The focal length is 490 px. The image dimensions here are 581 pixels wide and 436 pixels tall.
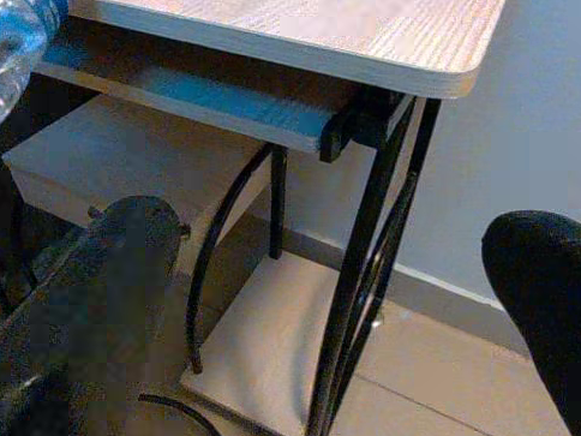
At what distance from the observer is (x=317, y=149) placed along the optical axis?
27.4 centimetres

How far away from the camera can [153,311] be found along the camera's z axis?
8.4 centimetres

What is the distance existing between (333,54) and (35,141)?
0.653 m

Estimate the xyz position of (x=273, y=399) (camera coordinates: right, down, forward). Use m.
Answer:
(-0.027, 0.286, 0.785)

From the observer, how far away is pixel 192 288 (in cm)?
68.5

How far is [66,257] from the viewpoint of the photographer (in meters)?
0.074

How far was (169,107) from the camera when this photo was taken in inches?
11.76

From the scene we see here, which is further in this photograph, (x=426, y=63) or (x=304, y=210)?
(x=304, y=210)

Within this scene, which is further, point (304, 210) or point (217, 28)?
point (304, 210)

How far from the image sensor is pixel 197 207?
25.06 inches

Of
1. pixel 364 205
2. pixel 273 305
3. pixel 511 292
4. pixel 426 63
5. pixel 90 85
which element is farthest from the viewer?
pixel 273 305

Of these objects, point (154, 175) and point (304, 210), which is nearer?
point (154, 175)

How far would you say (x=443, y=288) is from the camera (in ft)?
2.937

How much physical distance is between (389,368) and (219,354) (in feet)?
1.006

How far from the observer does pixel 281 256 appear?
3.235ft

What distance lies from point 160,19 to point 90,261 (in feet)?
0.643

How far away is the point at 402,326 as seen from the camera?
0.948m

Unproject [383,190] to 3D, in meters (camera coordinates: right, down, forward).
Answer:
(0.075, -0.022, 0.388)

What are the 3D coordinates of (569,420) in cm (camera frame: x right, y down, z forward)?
(4.5, 3.3, 7.9)

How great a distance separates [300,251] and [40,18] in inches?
32.37

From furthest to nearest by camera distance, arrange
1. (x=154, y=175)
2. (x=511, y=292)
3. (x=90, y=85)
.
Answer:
(x=154, y=175) → (x=90, y=85) → (x=511, y=292)

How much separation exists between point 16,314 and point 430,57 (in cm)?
19.0

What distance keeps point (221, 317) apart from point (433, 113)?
0.549 metres
